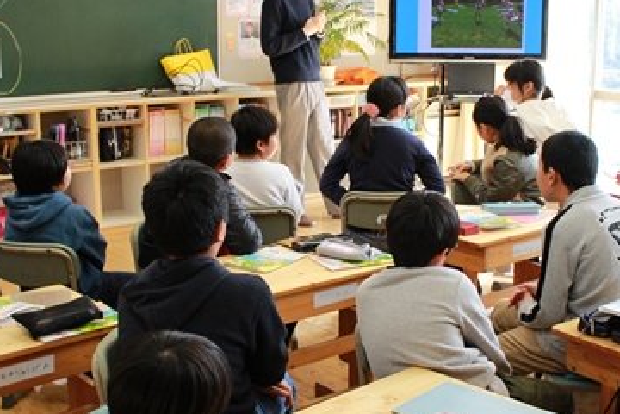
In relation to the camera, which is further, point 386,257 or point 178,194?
point 386,257

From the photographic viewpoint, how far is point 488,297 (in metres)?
4.55

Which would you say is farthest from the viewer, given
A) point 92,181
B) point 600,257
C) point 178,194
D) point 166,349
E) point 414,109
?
point 414,109

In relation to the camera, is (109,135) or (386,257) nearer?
(386,257)

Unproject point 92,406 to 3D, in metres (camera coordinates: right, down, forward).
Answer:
(-0.74, 0.68, 3.24)

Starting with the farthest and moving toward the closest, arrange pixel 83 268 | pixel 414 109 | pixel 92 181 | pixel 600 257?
pixel 414 109 > pixel 92 181 > pixel 83 268 > pixel 600 257

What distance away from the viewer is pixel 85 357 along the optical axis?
2.78 m

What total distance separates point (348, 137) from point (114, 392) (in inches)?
118

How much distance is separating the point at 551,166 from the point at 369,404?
1.22 m

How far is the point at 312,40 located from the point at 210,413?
17.7 feet

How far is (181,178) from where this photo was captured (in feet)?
7.64

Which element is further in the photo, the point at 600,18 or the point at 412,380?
the point at 600,18

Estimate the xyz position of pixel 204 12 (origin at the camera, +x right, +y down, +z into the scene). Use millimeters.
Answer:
(-801, -1470, 7187)

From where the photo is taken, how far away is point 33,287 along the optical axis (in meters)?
3.48

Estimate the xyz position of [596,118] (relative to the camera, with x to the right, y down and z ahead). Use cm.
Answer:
(252, -78, 818)

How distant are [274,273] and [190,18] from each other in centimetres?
433

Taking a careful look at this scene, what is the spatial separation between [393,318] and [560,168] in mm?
918

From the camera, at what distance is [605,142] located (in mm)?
8180

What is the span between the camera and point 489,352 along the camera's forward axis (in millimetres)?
2520

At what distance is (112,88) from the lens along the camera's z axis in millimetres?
6856

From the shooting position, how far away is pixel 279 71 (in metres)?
6.85

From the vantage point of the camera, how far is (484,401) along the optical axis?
2.21 meters

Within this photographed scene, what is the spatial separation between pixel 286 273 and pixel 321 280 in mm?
135
